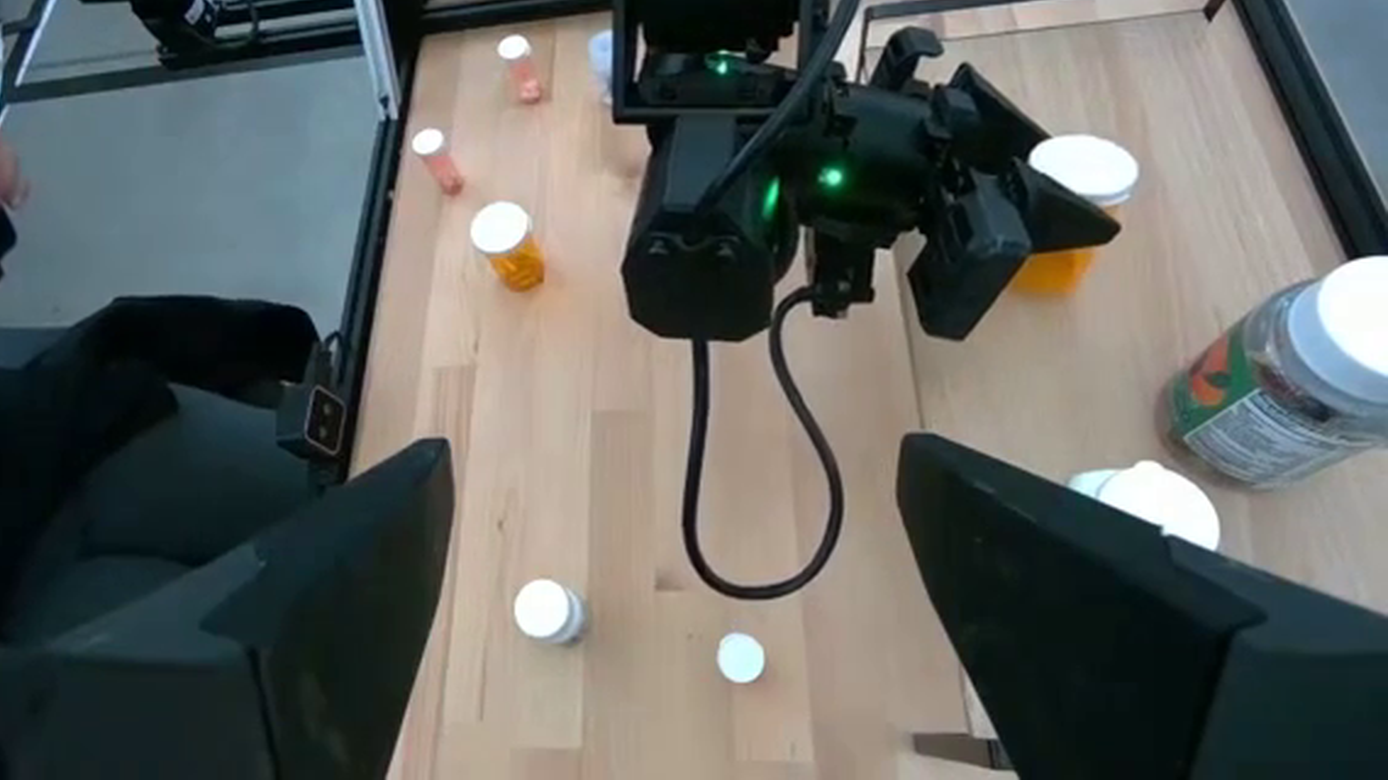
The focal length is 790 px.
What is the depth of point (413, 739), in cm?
51.0
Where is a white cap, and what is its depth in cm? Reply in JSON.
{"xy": [1335, 320], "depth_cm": 27.6}
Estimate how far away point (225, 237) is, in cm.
184.9
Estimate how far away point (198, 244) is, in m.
1.856
